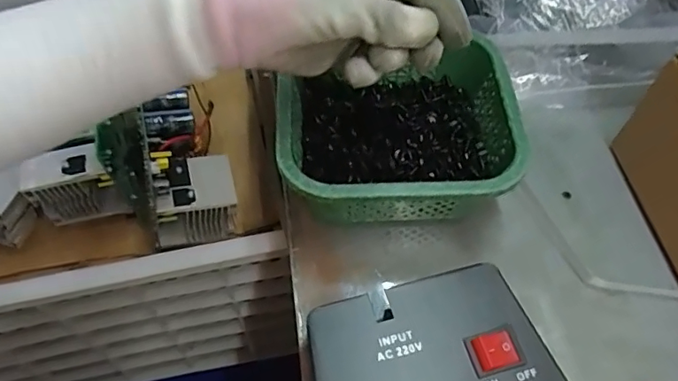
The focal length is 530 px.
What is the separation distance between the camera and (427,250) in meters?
0.39

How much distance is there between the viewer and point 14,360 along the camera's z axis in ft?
1.96

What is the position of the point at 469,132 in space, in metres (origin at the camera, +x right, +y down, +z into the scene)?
(0.104, -0.046, 0.424)

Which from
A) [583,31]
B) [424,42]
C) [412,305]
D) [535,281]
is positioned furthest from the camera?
[583,31]

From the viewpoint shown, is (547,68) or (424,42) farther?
(547,68)

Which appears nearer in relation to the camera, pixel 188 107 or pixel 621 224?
pixel 621 224

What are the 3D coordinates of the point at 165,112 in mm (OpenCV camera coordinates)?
(-153, -69, 473)

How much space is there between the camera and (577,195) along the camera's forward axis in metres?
0.42

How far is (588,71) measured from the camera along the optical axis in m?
0.47

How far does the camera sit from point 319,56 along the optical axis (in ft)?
0.99

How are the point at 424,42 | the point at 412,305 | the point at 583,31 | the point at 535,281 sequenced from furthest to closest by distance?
1. the point at 583,31
2. the point at 535,281
3. the point at 412,305
4. the point at 424,42

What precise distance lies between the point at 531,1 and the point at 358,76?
0.24 metres

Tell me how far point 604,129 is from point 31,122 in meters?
0.43

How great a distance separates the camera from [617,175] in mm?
437

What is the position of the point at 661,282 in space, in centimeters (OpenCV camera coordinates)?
(23.2, 6.6, 38.4)

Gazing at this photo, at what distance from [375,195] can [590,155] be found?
0.721ft

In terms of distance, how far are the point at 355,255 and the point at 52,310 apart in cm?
32.3

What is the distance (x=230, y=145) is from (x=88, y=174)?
17.5cm

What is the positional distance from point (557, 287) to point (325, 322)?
171mm

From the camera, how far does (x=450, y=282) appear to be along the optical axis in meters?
0.35

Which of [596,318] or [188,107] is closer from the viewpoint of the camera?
[596,318]

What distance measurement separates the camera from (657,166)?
39.5 centimetres

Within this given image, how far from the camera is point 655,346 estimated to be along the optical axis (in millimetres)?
360
